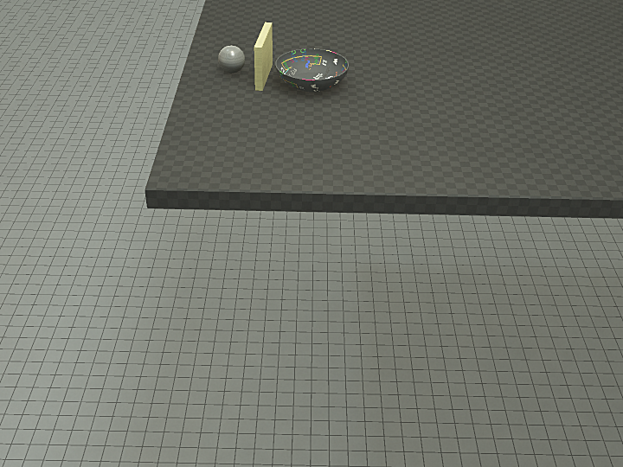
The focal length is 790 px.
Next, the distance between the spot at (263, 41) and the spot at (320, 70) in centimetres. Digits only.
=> 11
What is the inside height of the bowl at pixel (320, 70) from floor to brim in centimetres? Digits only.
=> 3
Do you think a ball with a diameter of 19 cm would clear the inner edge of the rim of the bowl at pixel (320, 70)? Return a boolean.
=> False
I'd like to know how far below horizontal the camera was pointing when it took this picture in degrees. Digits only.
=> 37
